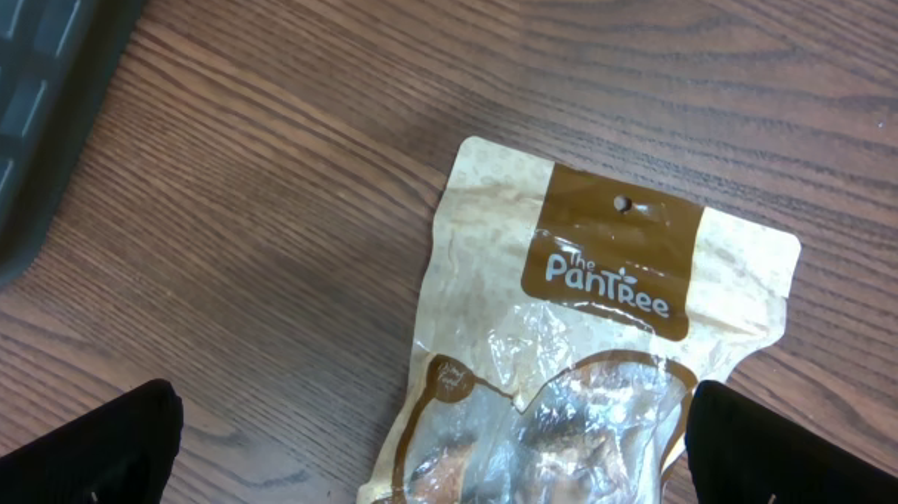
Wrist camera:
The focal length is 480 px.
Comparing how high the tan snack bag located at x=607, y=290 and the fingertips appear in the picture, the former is higher.
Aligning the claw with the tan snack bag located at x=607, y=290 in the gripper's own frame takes 7.5 cm right and 3.4 cm down.
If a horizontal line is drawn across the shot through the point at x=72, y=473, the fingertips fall above it.
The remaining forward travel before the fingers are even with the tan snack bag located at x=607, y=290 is 9.8 cm.
